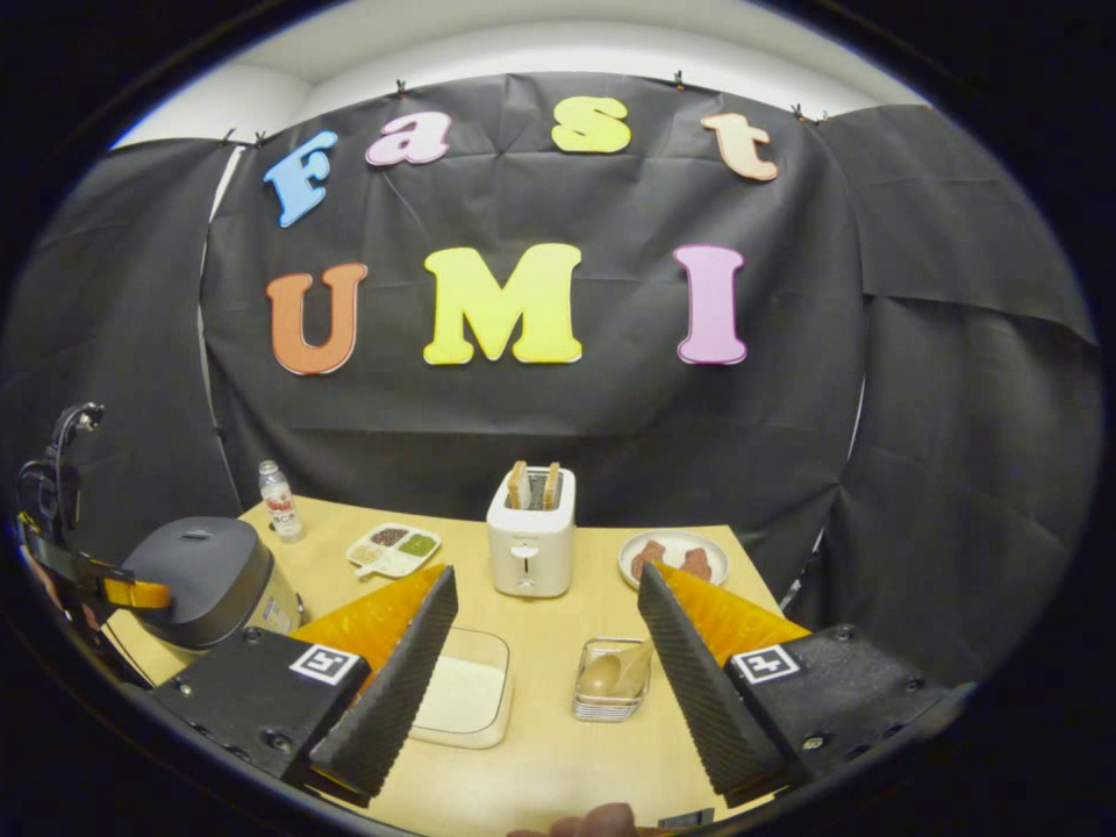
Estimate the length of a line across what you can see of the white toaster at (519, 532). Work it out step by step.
Real span ≈ 12.6 cm
Endpoints: (488, 532), (573, 532)
Apparent span = 573 − 488 = 85 px
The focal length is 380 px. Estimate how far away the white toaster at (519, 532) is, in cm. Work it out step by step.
Distance = focal length × real span / apparent span = 380 × 12.6 / 85 = 56.3 cm
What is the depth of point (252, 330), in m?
0.82
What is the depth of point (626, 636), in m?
0.47
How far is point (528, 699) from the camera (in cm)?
35.3
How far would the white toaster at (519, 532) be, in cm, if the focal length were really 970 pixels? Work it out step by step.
Distance = focal length × real span / apparent span = 970 × 12.6 / 85 = 143.8 cm
